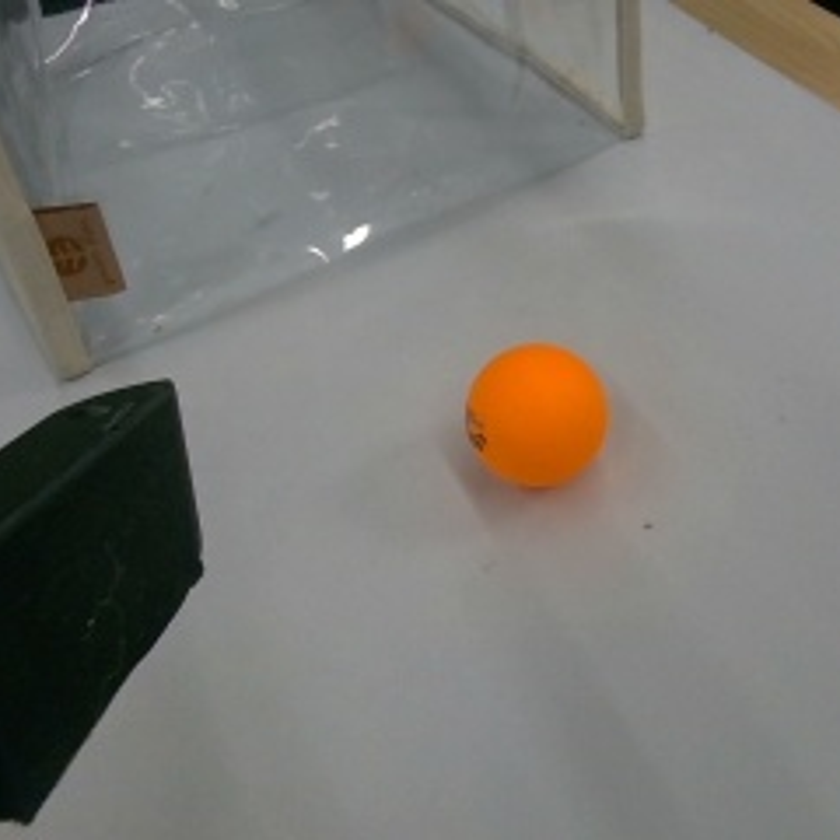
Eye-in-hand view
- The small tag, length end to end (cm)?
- about 2.8cm
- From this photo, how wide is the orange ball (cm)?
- about 3.9cm
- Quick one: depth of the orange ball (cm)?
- about 20.1cm
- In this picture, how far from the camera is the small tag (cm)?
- about 22.4cm
